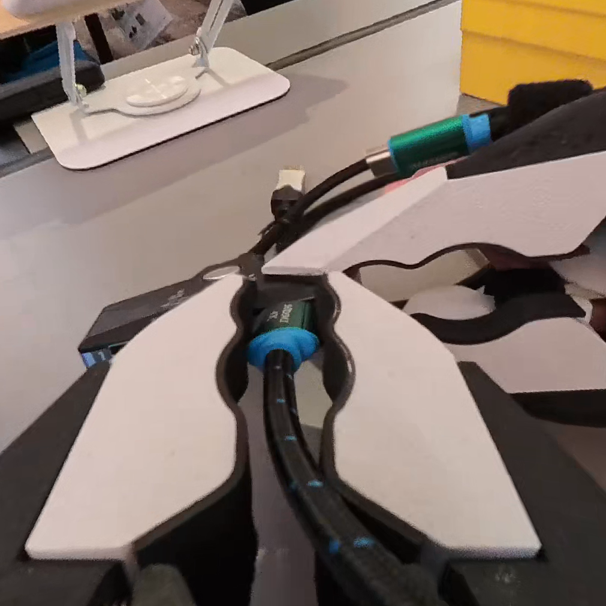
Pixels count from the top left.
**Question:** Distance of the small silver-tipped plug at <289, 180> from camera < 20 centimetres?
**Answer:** Nope.

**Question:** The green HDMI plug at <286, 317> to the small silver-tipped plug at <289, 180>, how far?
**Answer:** It's about 24.4 centimetres.

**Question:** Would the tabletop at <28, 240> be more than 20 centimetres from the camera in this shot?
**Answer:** Yep.

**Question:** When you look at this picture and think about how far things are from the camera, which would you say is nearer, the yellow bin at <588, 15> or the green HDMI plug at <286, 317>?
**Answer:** The green HDMI plug, it seems.

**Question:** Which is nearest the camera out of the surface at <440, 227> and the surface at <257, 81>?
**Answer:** The surface at <440, 227> is the nearer one.

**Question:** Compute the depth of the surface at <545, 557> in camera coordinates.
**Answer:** Estimated at 6.1 centimetres.

